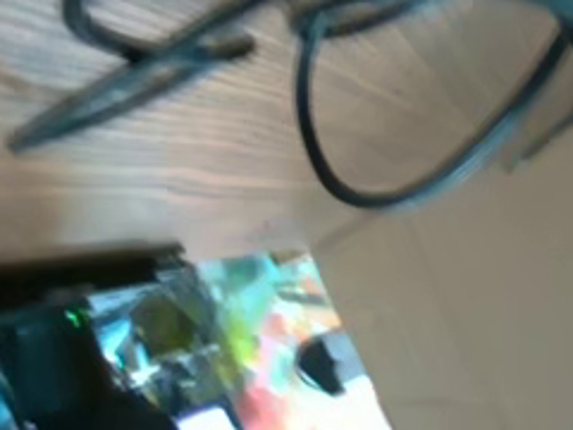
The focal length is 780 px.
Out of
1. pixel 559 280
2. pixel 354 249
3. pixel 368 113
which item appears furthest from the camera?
pixel 354 249

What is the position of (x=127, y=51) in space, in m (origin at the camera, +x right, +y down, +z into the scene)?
(-0.049, -0.051, 0.250)

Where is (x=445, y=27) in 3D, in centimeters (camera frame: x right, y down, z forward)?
(7.3, -8.5, 35.8)

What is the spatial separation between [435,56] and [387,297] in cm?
60.4

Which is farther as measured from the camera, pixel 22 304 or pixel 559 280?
pixel 559 280

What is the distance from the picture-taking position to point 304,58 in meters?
0.316

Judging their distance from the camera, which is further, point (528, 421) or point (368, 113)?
point (528, 421)

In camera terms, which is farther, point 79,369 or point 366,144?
point 366,144

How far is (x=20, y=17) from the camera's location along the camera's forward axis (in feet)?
0.690

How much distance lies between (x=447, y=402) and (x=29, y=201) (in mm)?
699

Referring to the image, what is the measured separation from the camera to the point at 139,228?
1.627ft

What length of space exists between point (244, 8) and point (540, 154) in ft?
2.278

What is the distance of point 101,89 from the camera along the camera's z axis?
0.273 meters

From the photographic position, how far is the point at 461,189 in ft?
3.016

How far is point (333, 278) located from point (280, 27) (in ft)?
2.404

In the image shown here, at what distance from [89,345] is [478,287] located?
0.554 meters

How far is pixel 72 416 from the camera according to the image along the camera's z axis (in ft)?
1.518

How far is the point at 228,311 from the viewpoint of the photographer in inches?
110.83

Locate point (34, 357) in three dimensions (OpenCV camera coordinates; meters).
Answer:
(-0.152, 0.086, 0.470)

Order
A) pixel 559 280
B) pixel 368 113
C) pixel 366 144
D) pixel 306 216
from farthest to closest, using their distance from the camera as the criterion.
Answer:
pixel 559 280, pixel 306 216, pixel 366 144, pixel 368 113

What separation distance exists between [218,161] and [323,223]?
410 millimetres

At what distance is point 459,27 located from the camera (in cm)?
36.6

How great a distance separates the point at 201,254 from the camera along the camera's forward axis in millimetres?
694
